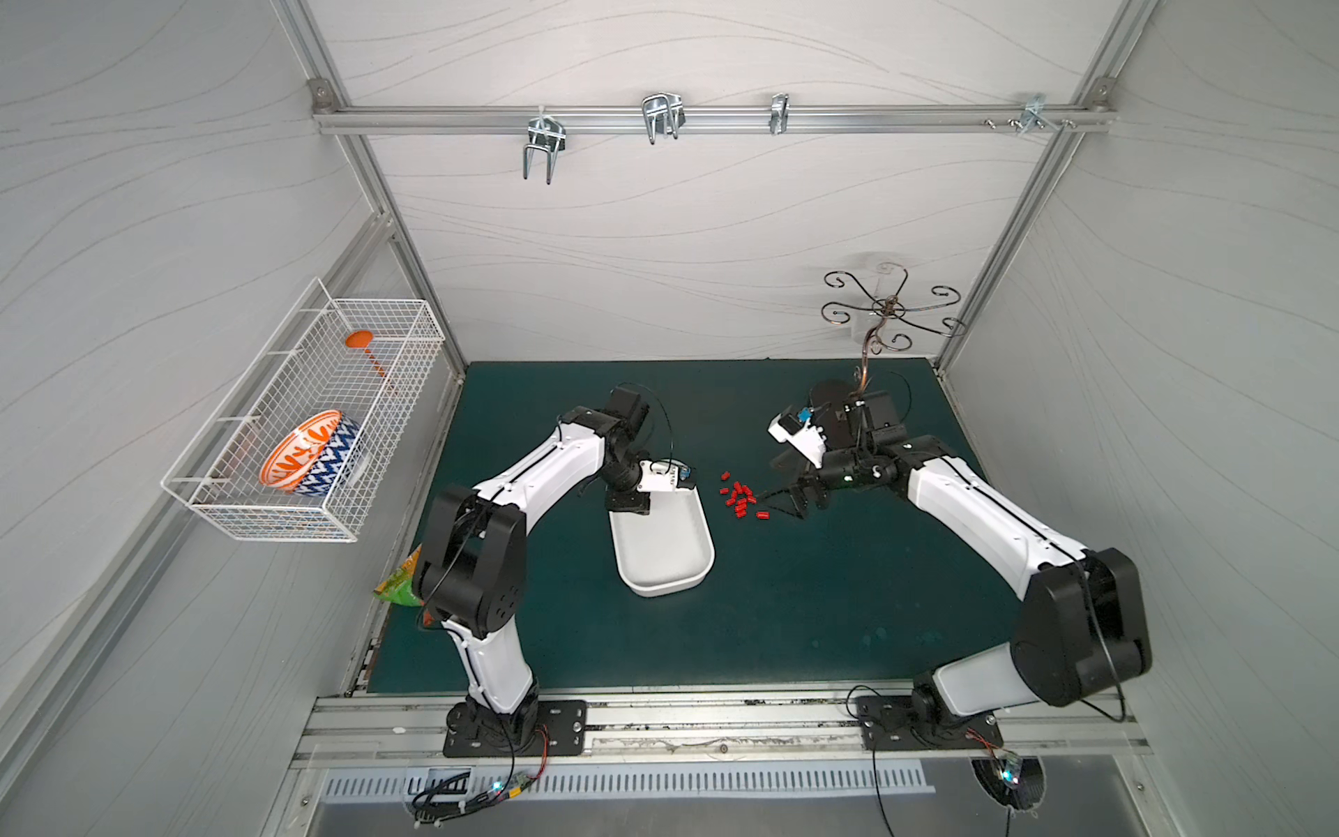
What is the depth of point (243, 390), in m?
0.648
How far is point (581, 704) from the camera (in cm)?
76.5
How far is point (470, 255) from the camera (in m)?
1.027
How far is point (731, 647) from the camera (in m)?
0.833
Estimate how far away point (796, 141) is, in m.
0.865
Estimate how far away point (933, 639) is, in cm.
83.6
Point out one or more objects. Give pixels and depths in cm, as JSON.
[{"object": "orange white patterned bowl", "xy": [310, 462], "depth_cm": 58.4}, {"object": "aluminium cross rail", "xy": [328, 118], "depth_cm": 77.9}, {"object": "copper wire jewelry stand", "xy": [889, 313], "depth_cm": 88.3}, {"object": "white wire basket", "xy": [303, 448], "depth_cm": 66.2}, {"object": "orange ball on stick", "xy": [359, 340], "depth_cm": 81.3}, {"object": "blue white patterned bowl", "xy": [334, 467], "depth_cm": 59.7}]
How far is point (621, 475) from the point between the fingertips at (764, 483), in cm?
23.1
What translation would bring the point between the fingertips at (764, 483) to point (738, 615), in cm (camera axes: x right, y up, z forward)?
-3.8, -23.0, 4.2
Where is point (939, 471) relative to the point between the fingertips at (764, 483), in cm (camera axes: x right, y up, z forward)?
16.7, 4.5, -22.8
